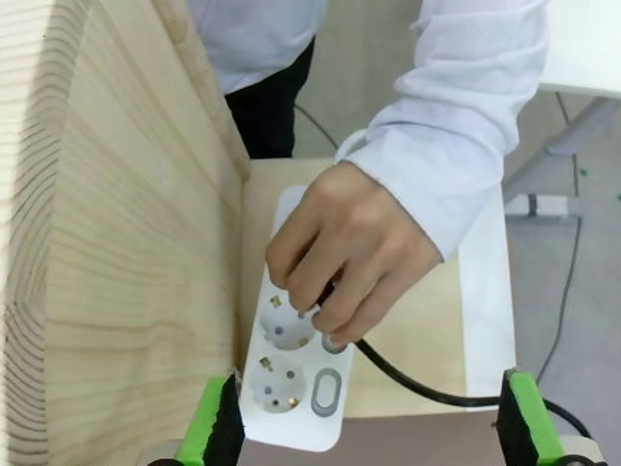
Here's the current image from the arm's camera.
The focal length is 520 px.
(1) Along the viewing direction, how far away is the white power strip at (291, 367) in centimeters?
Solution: 33.0
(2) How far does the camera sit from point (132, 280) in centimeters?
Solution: 17.0
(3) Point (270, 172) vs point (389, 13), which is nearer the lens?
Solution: point (270, 172)
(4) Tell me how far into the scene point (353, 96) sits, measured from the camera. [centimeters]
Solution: 140.8
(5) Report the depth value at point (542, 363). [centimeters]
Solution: 125.4
